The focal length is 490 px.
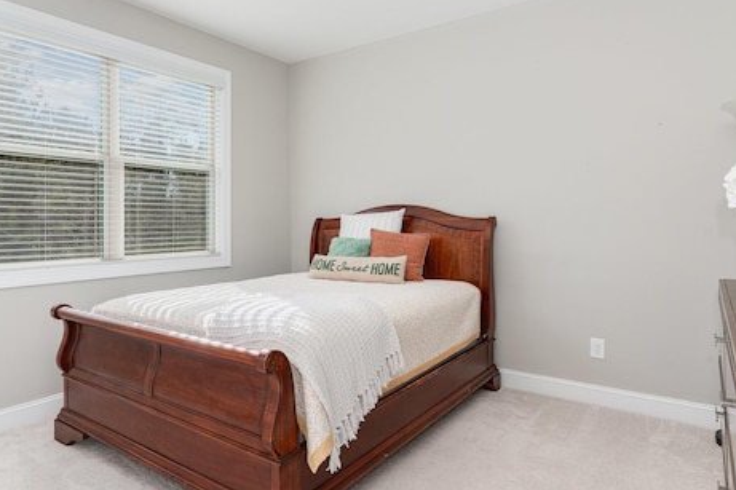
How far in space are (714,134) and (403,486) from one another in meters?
2.40

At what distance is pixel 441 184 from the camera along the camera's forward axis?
360cm

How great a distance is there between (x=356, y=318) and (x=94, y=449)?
1.52 meters

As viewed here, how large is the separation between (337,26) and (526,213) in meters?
1.91

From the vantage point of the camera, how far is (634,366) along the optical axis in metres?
2.99

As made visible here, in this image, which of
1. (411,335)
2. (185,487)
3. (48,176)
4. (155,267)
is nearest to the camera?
(185,487)

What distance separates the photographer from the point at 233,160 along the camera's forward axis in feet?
12.7

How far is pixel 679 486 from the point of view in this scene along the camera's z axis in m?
2.17

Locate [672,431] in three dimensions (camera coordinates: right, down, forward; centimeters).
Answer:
(159, 97, 271)

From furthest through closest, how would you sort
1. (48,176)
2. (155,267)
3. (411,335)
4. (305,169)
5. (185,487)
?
(305,169)
(155,267)
(48,176)
(411,335)
(185,487)

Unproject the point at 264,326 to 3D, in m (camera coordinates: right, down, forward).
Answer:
(-0.39, 0.30, 1.83)

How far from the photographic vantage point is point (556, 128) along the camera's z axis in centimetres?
314

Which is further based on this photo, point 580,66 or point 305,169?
point 305,169

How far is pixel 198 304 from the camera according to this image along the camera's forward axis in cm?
217

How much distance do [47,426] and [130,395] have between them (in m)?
0.94

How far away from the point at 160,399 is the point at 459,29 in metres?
3.00

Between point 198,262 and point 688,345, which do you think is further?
point 198,262

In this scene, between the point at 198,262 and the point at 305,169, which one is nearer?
the point at 198,262

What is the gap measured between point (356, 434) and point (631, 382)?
189 cm

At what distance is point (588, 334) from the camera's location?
3.13m

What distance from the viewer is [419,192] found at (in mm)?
3698

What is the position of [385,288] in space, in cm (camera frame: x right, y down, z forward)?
(10, 24, 287)

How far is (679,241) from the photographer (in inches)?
111
